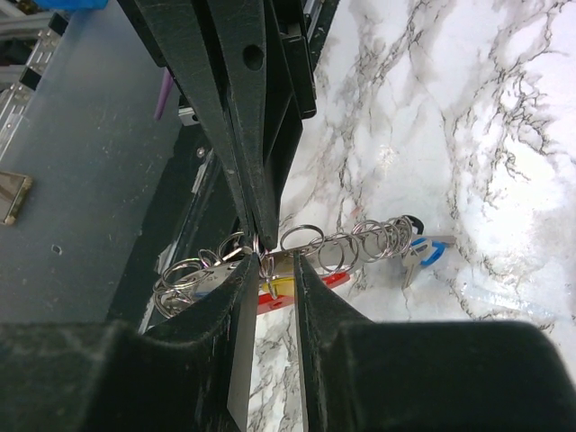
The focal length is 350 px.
lens-to-point (x=287, y=364) distance (centimetres) = 30.2
farther one between point (x=469, y=270) and point (x=121, y=56) = point (x=121, y=56)
point (x=195, y=339) camera depth (centimetres) = 6.7
range to point (x=205, y=229) (centimetres) = 38.2
